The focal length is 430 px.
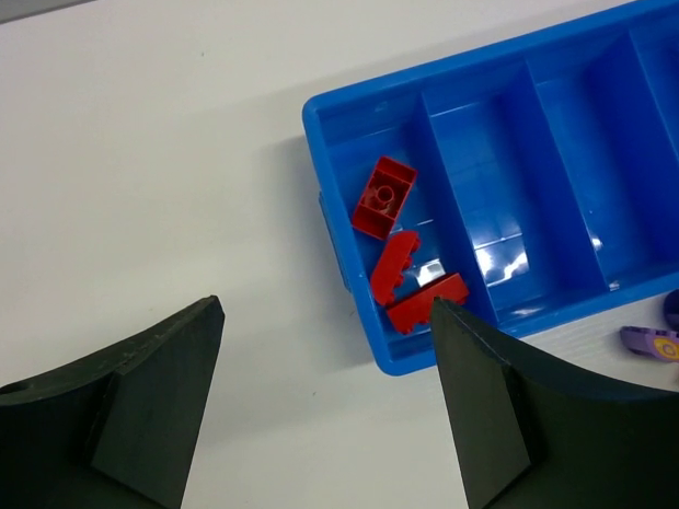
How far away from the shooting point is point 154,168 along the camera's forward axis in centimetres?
37.9

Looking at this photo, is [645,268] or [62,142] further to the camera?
[62,142]

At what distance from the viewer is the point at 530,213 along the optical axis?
0.364 meters

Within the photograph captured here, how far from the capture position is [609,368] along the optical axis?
35.4 cm

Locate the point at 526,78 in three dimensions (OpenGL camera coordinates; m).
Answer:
(0.143, 0.135, -0.324)

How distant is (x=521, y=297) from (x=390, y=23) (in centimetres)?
26.9

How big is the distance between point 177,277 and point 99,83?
193 millimetres

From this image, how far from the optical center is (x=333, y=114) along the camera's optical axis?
31.2cm

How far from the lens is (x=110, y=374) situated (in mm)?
82

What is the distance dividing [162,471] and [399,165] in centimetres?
28.6

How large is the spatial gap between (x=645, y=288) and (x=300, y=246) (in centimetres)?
25.4

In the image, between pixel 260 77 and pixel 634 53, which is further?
pixel 260 77

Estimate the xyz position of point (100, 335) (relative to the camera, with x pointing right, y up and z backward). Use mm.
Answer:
(-206, -70, -368)

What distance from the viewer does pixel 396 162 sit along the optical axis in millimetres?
344

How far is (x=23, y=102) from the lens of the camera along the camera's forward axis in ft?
1.272

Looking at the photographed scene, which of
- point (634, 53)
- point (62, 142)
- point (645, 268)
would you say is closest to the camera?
point (634, 53)

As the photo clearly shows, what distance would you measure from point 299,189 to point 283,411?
0.188 metres

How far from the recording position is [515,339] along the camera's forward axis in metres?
0.100

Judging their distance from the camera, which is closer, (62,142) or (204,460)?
(204,460)

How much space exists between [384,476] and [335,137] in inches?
11.18

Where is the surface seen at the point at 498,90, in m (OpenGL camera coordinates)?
(0.134, 0.138, -0.357)

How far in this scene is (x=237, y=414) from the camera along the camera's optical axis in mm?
359

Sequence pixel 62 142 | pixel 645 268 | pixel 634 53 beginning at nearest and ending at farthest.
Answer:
pixel 634 53
pixel 645 268
pixel 62 142
